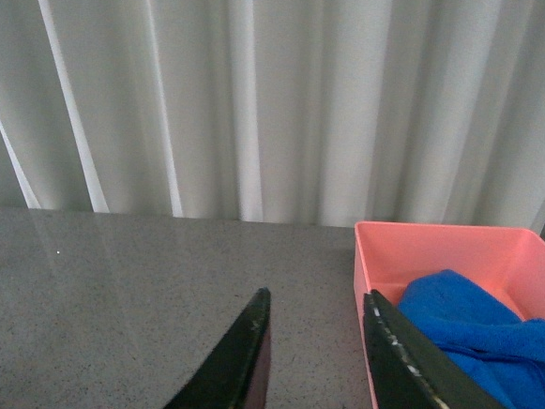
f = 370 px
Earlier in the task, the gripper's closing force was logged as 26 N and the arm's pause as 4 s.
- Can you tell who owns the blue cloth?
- No, I can't tell from the photo who owns it.
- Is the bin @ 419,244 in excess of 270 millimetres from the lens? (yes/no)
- yes
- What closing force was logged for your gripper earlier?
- The logged closing force was 26 N.
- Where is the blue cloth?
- in the pink bin
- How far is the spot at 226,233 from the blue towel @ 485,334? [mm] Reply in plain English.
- distance from the spot at 226,233 to the blue towel @ 485,334 is roughly 445 millimetres
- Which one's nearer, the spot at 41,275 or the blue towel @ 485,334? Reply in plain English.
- Of the spot at 41,275 and the blue towel @ 485,334, the shallower in depth is the blue towel @ 485,334.
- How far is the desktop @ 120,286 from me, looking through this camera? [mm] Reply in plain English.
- Along the camera's viewing axis, the desktop @ 120,286 is 561 millimetres out.
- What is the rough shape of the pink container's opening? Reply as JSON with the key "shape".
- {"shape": "rectangular"}
